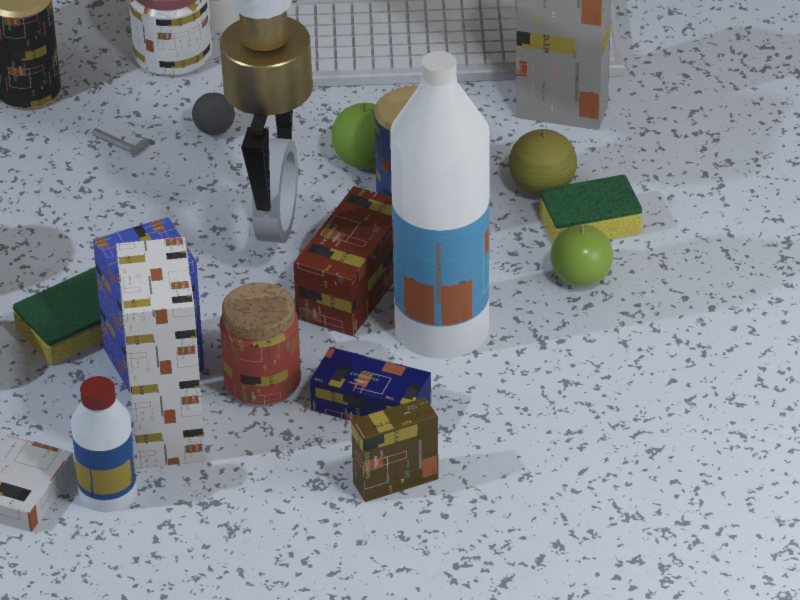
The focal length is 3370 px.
**Question:** Compute the depth of the hex key at <120, 142> in camera coordinates.
(1) 5.28 meters (2) 3.35 meters (3) 8.33 meters
**Answer:** (2) 3.35 meters

**Question:** Tell me if the surface at <665, 184> is nearer to the camera than 2 meters.
(1) Yes (2) No
**Answer:** (2) No

**Question:** Length of the straight line joining the surface at <106, 372> and the hex key at <120, 142>?
(1) 0.23 meters (2) 0.33 meters (3) 0.48 meters (4) 0.16 meters
**Answer:** (2) 0.33 meters

**Question:** What is the distance between the camera and the sponge at <62, 318>?
(1) 8.21 meters (2) 5.06 meters (3) 13.31 meters (4) 3.12 meters
**Answer:** (4) 3.12 meters

**Question:** The box at <395, 449> — depth?
(1) 9.92 meters (2) 2.95 meters (3) 6.62 meters (4) 4.42 meters
**Answer:** (2) 2.95 meters

**Question:** Need depth of the surface at <491, 219> from the camera.
(1) 3.27 meters (2) 2.19 meters (3) 4.87 meters
**Answer:** (1) 3.27 meters

**Question:** Depth of the surface at <216, 559> from the viewer?
(1) 2.92 meters (2) 2.01 meters
**Answer:** (1) 2.92 meters

